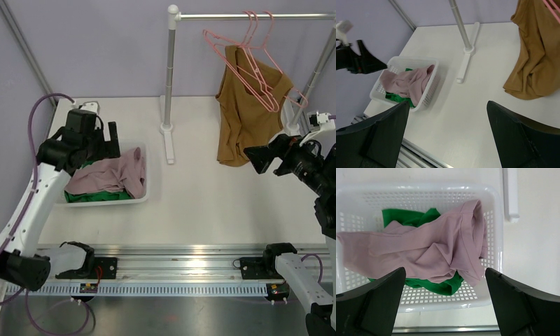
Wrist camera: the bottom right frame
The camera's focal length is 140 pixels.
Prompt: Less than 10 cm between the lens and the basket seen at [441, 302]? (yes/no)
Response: No.

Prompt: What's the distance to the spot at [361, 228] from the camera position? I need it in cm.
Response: The depth is 33.1 cm.

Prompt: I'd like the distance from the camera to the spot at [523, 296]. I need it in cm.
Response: It's roughly 7.8 cm from the lens.

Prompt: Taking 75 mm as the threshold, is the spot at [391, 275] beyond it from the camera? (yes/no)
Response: Yes.

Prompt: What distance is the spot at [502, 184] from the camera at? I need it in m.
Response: It's about 0.393 m away.

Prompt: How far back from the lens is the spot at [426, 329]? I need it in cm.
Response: Estimated at 40.6 cm.

